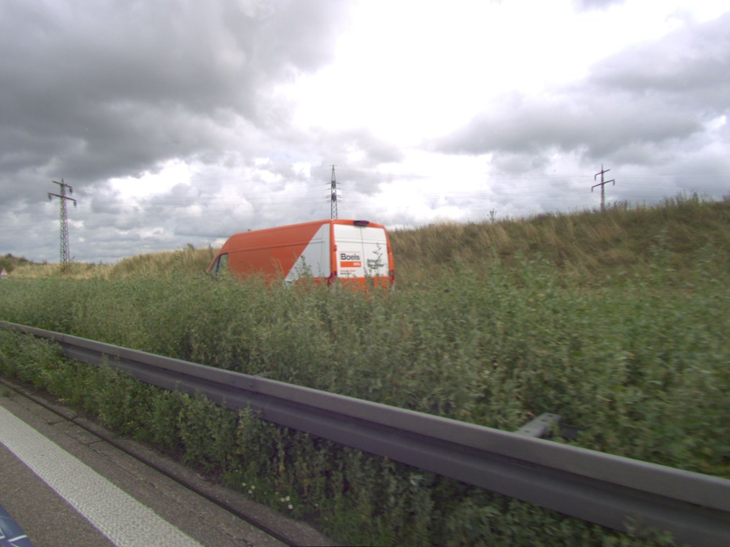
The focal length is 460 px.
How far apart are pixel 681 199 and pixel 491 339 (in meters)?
25.4

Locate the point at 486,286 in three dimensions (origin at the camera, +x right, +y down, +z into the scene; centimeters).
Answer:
(104, 11, 395)

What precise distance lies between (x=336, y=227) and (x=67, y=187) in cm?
7921

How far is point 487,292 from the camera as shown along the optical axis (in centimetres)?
391

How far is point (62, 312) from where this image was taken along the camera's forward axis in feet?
20.1

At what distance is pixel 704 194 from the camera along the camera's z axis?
2369 cm

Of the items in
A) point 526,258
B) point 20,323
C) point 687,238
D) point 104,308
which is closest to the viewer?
point 526,258

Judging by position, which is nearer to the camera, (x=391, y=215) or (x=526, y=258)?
(x=526, y=258)

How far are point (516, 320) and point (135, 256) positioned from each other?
65.6m

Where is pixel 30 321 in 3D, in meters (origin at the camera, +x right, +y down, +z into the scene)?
(-5.26, 0.73, 6.91)

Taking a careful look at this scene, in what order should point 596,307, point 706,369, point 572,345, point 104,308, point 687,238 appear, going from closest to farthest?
1. point 706,369
2. point 572,345
3. point 596,307
4. point 104,308
5. point 687,238

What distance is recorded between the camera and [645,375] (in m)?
2.25

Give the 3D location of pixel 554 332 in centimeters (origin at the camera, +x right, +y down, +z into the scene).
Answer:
(108, 33, 267)

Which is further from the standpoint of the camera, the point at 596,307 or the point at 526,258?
the point at 526,258

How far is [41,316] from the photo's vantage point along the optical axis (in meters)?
6.80

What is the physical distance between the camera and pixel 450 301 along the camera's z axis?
367cm

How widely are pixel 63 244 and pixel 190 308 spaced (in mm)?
78843

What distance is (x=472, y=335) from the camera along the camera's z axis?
3.19 m

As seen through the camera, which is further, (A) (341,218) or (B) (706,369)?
(A) (341,218)

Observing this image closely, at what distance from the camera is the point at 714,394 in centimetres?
187

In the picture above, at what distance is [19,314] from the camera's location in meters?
7.58

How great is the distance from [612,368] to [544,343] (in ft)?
1.24

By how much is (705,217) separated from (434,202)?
20364 millimetres
